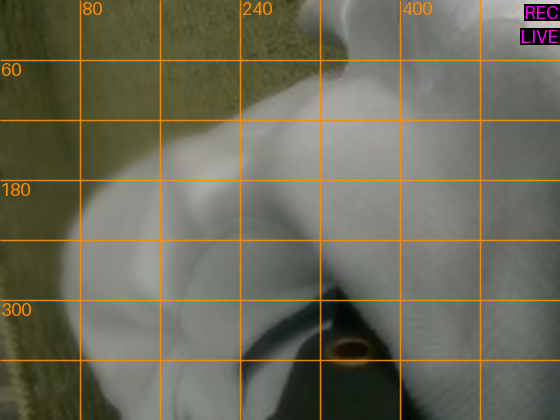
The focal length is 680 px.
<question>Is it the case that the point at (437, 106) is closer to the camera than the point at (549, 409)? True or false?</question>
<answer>False.</answer>
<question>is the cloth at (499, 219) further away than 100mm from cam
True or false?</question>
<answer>False.</answer>
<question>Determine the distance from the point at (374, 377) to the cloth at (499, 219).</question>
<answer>Just about 22mm.</answer>
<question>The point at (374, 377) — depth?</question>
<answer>Roughly 73mm.</answer>
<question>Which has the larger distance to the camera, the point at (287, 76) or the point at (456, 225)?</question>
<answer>The point at (287, 76) is further.</answer>
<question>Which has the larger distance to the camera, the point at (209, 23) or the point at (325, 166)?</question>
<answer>Probably the point at (209, 23).</answer>
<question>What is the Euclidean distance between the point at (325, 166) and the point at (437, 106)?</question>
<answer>Looks like 17mm.</answer>
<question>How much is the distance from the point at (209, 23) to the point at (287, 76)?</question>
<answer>The distance is about 59mm.</answer>
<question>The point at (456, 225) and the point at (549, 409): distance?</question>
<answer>About 23mm apart.</answer>
